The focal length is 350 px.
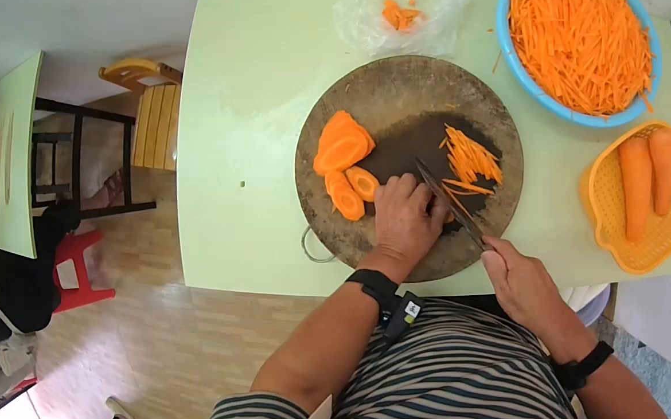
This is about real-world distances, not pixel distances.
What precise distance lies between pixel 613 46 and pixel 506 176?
9.86 inches

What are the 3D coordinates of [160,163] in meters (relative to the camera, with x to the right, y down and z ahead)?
(-0.616, -0.145, 1.106)

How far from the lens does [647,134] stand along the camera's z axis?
0.399 metres

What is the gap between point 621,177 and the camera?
0.452m

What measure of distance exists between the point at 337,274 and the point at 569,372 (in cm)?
35.6

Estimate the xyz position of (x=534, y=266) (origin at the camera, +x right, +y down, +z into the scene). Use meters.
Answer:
(0.228, 0.069, 0.362)

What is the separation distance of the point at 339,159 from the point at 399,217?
0.120 metres

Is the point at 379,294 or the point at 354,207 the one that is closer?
the point at 379,294

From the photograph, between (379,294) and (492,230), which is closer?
(379,294)

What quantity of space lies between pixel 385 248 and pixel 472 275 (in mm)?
191

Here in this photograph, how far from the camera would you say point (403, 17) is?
50.0cm

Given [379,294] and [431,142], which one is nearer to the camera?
[379,294]

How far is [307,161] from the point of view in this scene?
51.8cm

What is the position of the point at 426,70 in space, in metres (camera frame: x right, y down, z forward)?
(0.126, -0.203, 0.476)

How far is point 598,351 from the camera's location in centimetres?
29.9

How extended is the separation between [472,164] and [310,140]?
238 millimetres

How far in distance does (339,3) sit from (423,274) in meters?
0.427

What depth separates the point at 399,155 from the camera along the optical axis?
19.41 inches

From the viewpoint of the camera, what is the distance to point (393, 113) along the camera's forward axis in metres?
0.492

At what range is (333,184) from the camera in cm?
49.6

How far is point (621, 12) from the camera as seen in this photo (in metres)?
0.314
